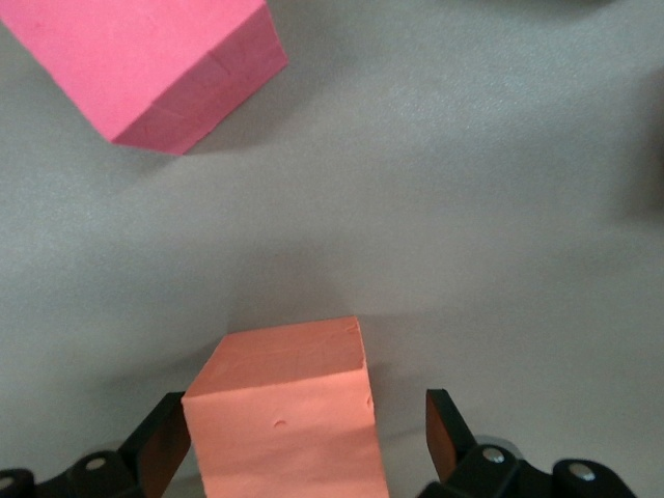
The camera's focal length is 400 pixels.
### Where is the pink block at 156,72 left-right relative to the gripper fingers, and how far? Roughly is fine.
Looks like 40 mm to the left.

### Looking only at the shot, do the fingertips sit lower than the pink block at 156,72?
Yes.

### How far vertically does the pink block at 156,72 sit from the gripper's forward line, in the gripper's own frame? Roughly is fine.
Estimate: 116 mm up.

